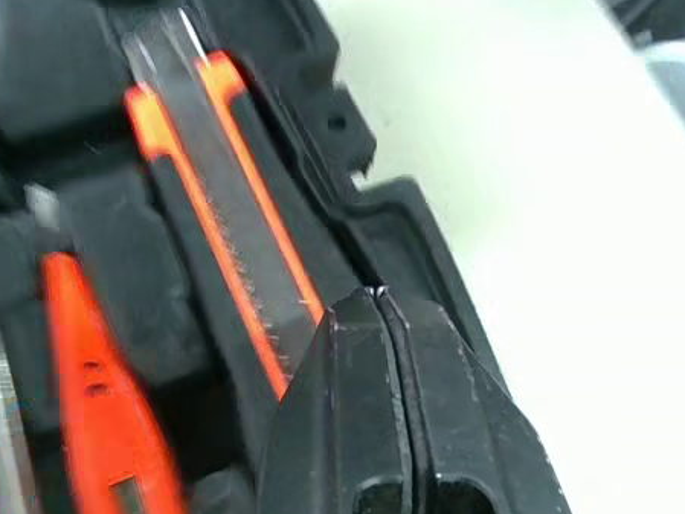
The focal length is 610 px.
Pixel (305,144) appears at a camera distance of 14 centimeters.
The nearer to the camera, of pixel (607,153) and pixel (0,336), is pixel (0,336).
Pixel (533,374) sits 15 centimeters from the camera.
